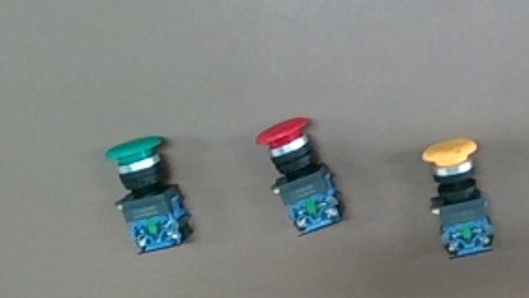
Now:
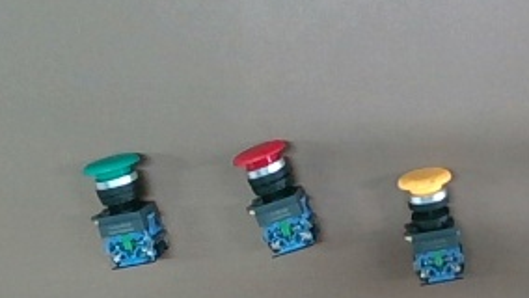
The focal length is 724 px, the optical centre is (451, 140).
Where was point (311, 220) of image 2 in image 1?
[337, 197]
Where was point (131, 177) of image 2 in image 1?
[153, 160]
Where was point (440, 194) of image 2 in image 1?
[466, 165]
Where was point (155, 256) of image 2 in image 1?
[180, 239]
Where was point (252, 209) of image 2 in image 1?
[276, 188]
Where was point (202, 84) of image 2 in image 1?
[221, 64]
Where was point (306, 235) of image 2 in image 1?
[332, 212]
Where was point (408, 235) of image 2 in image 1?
[435, 208]
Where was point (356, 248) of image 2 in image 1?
[382, 224]
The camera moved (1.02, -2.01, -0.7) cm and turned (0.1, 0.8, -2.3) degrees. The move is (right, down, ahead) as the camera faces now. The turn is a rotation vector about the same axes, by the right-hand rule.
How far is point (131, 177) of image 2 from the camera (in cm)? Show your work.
Match in image 1: (153, 160)
Lens distortion: small
Corrected for the turn = (153, 160) rotated by (-0.1, -0.8, 2.3) degrees = (141, 149)
Disparity in y = 149 - 177 = -28 px
Pixels from centre = 149 - 140 = 9 px
Depth = (focal length * move down - pixels from centre * move ahead) / disparity = (724 * (-2.01) - 9 * (-0.7)) / (-28) = (-1455.24 - (-6.3)) / (-28) = -1448.94 / (-28) = 51.7 cm
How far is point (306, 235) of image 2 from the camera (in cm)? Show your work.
Match in image 1: (332, 212)
Lens distortion: small
Corrected for the turn = (332, 212) rotated by (-0.1, -0.8, 2.3) degrees = (319, 208)
Disparity in y = 208 - 235 = -27 px
Pixels from centre = 208 - 140 = 68 px
Depth = (focal length * move down - pixels from centre * move ahead) / disparity = (724 * (-2.01) - 68 * (-0.7)) / (-27) = (-1455.24 - (-47.6)) / (-27) = -1407.64 / (-27) = 52.1 cm
